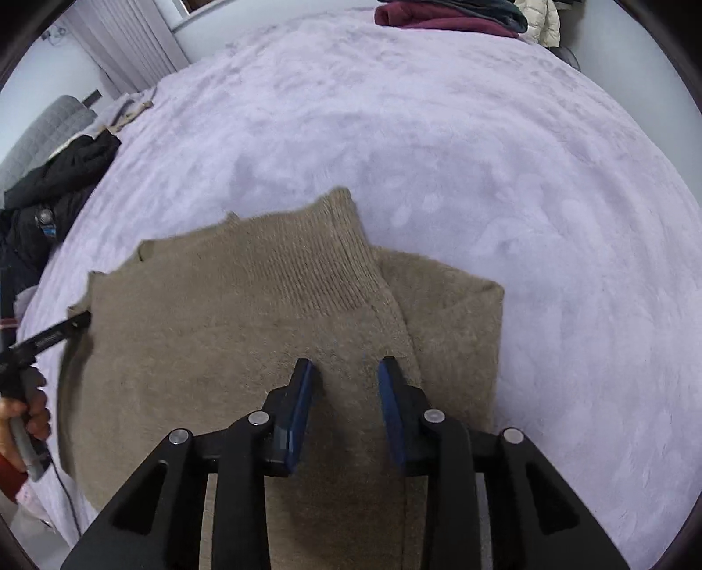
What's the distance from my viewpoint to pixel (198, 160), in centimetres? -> 25.1 centimetres
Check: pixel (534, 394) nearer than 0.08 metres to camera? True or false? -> False
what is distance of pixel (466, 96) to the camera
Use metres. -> 0.192 metres
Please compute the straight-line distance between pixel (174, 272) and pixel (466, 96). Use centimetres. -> 31.3 centimetres
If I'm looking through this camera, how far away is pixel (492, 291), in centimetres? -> 12.2 centimetres
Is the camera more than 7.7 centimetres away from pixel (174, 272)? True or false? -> True
